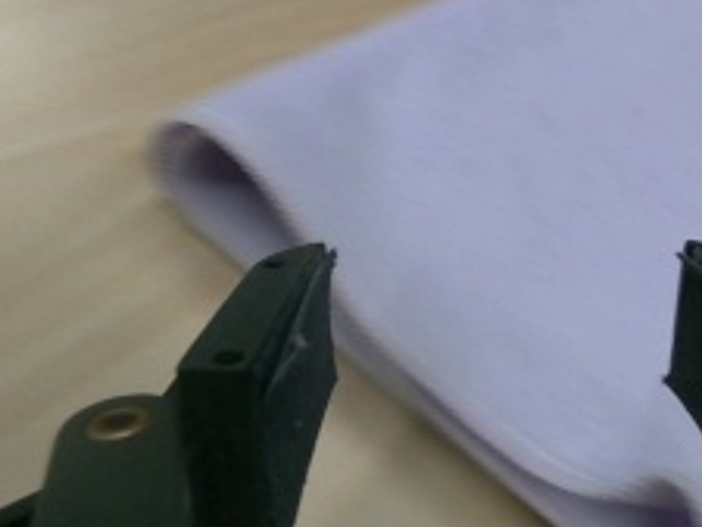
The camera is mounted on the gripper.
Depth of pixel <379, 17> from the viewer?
Around 11.6 inches
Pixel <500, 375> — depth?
Around 7.4 inches
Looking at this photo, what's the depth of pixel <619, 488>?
Around 6.6 inches
